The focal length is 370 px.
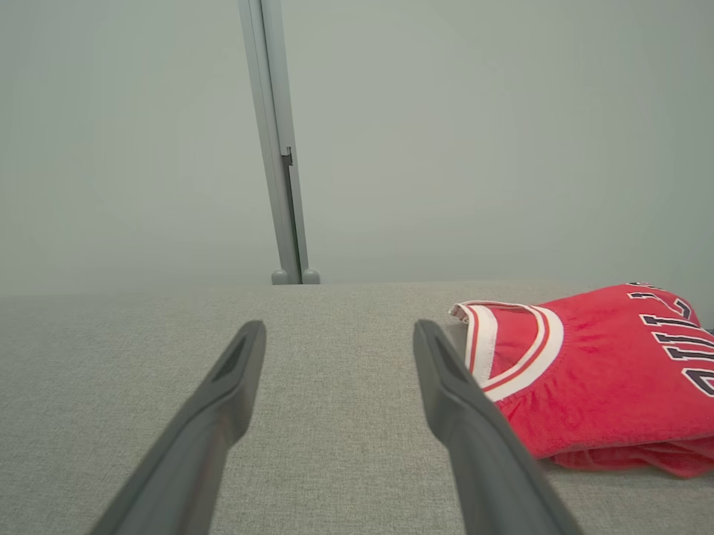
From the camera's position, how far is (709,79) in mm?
665

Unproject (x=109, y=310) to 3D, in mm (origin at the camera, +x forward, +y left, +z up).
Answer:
(455, 328, -56)

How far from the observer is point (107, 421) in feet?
0.909

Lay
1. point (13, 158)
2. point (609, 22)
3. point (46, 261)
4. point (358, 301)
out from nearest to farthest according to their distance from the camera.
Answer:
point (358, 301) < point (609, 22) < point (13, 158) < point (46, 261)

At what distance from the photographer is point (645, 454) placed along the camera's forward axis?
24.5cm

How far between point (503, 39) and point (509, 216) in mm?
314

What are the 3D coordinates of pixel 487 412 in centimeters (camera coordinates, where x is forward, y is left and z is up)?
(7.6, -2.7, -3.0)

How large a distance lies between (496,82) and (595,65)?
16.6cm

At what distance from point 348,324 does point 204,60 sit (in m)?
0.589

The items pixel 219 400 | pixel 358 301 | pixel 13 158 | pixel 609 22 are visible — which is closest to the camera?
pixel 219 400

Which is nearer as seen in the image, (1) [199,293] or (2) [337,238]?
(1) [199,293]

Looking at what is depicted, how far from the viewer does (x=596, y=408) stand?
0.242 m

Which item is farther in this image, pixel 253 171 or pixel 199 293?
pixel 253 171

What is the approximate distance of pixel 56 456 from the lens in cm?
24.8

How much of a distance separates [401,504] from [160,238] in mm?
803

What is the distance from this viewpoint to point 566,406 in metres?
0.248

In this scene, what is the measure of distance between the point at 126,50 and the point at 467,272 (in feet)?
2.649

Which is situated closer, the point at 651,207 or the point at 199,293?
the point at 199,293

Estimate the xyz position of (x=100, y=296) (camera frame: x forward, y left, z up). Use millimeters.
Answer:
(507, 379, -41)

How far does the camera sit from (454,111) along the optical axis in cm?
70.3

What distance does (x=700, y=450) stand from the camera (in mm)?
233

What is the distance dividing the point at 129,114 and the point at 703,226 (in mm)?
1177

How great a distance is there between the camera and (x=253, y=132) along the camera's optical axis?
73.1cm
